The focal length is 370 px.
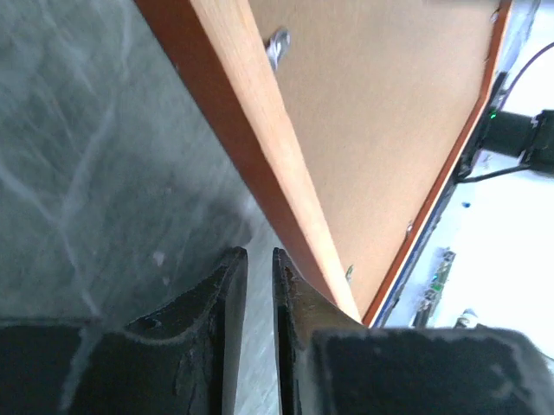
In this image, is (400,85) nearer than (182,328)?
No

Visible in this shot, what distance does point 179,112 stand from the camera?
0.332 feet

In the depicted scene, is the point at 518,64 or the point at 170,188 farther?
the point at 518,64

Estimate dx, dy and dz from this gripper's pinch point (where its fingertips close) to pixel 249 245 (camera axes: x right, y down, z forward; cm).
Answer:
(-0.4, -0.2, 0.7)

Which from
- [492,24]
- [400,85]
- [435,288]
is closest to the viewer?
[400,85]

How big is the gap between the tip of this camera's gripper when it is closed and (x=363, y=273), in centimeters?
18.3

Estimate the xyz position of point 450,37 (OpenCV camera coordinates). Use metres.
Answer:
(0.131, -0.128, 0.281)

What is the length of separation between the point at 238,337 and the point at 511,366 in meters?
0.100

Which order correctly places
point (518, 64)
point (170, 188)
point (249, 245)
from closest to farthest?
point (170, 188)
point (249, 245)
point (518, 64)

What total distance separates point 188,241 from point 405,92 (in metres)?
0.186

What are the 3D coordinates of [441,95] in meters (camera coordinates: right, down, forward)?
(0.143, -0.097, 0.324)

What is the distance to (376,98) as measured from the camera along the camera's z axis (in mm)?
210

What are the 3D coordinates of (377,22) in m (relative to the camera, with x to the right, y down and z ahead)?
(0.047, -0.086, 0.174)

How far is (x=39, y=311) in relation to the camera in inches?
3.45

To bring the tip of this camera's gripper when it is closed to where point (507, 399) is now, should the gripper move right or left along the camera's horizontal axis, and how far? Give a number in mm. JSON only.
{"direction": "right", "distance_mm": 26}

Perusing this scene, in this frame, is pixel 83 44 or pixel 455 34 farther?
pixel 455 34

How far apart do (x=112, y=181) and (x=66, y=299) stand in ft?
0.106

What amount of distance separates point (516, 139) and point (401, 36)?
0.434 metres

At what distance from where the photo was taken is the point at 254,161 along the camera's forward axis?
0.117m

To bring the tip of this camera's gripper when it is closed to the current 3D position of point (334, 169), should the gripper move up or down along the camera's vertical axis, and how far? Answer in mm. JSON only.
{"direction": "up", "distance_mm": 38}

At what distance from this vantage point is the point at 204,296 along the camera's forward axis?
9.2 centimetres

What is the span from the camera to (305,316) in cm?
7.9

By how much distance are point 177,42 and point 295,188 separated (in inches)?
2.47

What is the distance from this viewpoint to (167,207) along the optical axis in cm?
11.0

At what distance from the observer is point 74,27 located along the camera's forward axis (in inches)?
2.84

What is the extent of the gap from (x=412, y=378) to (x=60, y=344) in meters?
0.030

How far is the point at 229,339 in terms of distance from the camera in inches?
3.84
